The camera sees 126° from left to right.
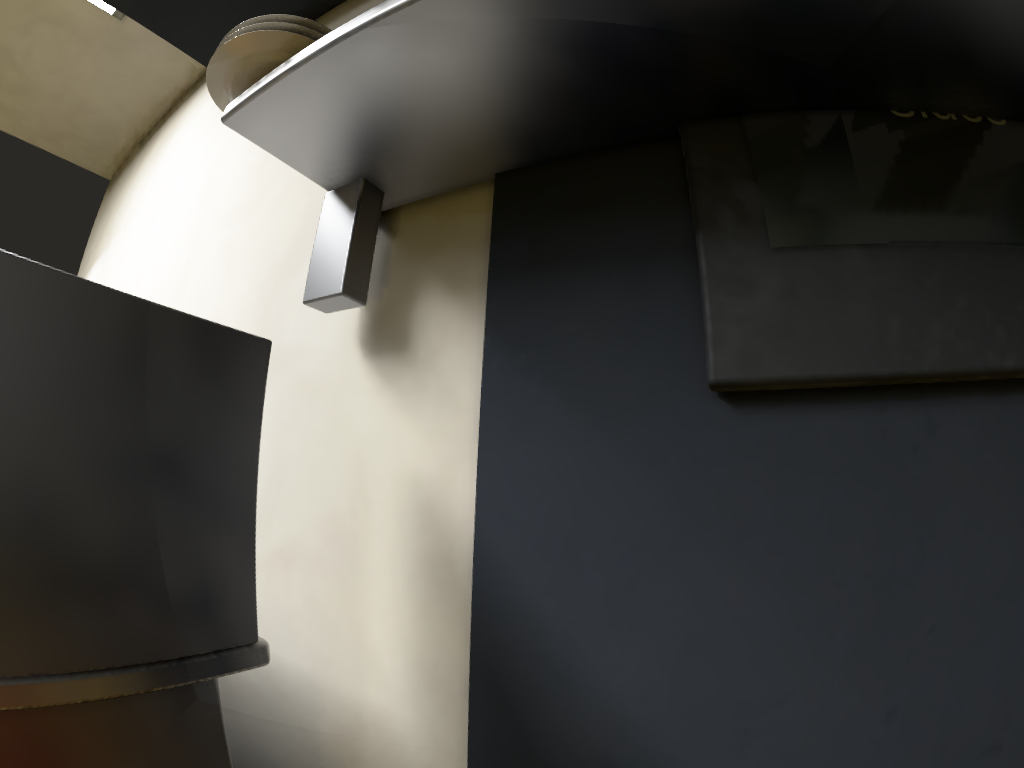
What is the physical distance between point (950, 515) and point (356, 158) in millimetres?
959

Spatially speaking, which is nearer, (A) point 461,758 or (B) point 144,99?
(A) point 461,758

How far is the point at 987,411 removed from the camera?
0.345m

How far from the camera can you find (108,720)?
29.0cm

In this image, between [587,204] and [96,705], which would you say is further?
[587,204]

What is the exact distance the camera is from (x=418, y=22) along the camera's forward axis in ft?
1.318

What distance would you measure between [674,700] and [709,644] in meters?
0.086

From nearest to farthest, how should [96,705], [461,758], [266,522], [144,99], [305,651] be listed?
[96,705] < [461,758] < [305,651] < [266,522] < [144,99]

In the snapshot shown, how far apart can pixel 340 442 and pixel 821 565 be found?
2.411ft

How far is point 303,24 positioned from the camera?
485mm

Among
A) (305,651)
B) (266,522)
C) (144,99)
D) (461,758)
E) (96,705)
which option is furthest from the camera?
(144,99)

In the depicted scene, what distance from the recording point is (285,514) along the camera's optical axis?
0.795m

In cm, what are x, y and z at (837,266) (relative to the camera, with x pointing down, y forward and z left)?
(-13.4, 43.1, -37.2)

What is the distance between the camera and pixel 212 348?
0.465 metres

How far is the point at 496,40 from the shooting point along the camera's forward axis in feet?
1.416

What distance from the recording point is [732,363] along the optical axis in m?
0.471

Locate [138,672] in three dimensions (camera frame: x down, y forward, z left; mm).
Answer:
(312, 318, 403)

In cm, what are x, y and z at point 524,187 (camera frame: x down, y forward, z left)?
(-30.3, 67.4, -1.9)

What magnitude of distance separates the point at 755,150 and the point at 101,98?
362.1 centimetres

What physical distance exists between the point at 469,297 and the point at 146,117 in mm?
3244

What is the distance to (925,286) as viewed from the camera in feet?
1.238

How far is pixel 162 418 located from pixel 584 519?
1.645ft

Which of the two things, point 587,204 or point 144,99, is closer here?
point 587,204
